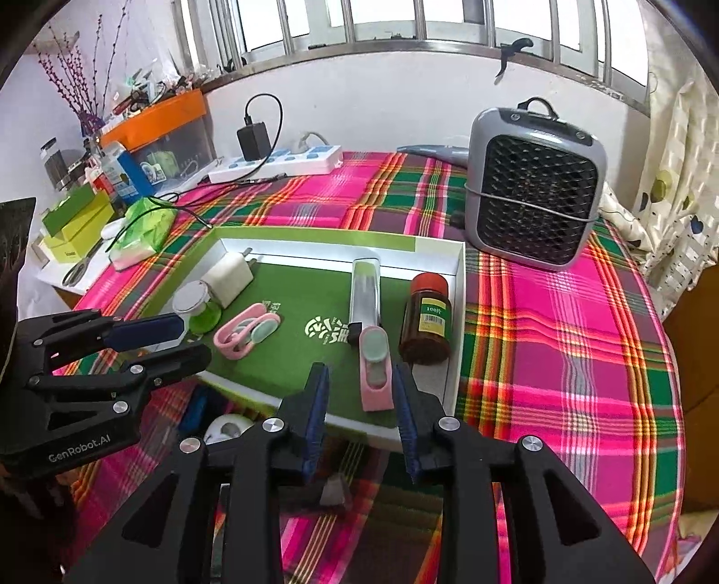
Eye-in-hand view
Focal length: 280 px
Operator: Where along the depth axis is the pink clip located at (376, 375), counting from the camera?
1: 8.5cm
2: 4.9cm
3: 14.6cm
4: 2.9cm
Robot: 3
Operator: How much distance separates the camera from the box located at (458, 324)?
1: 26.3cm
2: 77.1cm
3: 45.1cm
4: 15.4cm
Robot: 4
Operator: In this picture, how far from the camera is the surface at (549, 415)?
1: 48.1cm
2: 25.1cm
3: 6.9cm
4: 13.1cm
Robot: 4
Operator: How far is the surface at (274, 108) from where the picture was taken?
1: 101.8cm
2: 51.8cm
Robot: 2
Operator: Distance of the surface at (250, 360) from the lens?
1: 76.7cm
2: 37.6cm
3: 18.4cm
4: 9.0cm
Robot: 3
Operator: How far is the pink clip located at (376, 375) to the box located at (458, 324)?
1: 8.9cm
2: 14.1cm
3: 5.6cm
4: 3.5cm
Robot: 3
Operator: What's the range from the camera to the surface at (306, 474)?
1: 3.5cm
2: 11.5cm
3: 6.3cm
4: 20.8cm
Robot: 3
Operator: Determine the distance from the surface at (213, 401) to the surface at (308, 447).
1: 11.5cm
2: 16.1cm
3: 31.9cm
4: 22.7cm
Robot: 1
